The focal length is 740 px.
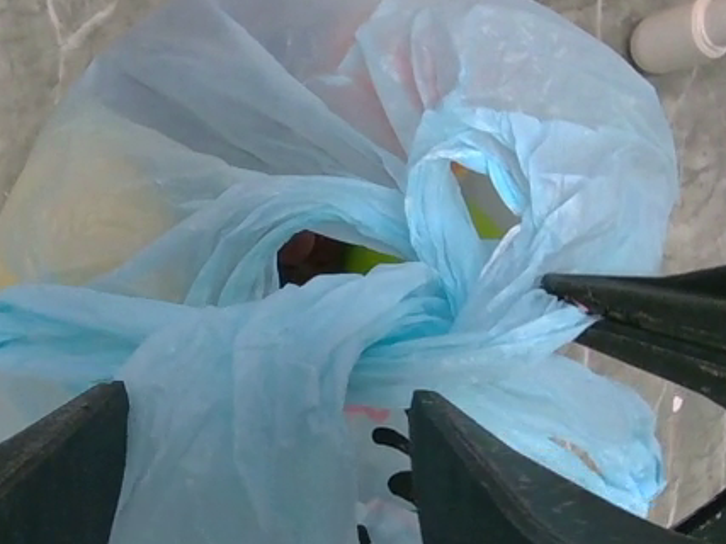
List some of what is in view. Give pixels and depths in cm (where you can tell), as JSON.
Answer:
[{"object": "yellow-green fruit", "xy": [363, 260]}, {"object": "bag", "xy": [259, 364], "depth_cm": 14.2}]

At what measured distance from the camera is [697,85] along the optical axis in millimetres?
477

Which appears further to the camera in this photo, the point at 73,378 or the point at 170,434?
the point at 73,378

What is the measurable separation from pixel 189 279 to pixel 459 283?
0.063m

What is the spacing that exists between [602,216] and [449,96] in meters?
0.046

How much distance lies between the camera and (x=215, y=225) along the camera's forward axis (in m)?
0.169

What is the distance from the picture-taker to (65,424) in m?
0.115

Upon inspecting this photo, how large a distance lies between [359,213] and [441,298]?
0.089ft

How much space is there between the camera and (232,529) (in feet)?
0.449

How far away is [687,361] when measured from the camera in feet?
0.479

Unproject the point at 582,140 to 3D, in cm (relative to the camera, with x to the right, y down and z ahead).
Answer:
(5.2, -3.1, 18.2)

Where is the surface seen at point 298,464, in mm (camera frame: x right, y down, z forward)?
(-13, 37, 138)

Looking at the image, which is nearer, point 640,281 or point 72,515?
point 72,515

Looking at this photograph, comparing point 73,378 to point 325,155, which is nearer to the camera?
point 73,378

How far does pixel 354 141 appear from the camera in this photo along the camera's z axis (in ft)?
0.607

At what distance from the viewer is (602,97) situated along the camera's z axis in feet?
0.625

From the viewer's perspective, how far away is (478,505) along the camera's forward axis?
9.7 centimetres

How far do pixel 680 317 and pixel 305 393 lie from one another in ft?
0.244
